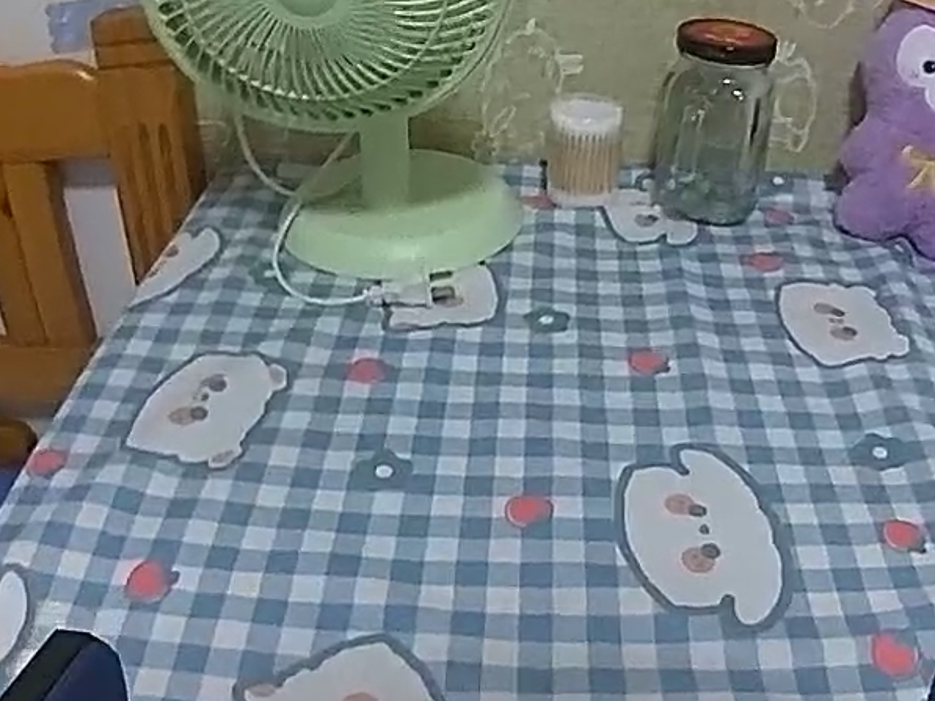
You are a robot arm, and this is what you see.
**Question:** If this photo were flipped left-to-right, on which side would the jar near <714, 105> appear, right or left?
**Answer:** left

**Question:** If the image were rotated 180 degrees, which side would the jar near <714, 105> be on, left or right?
**Answer:** left

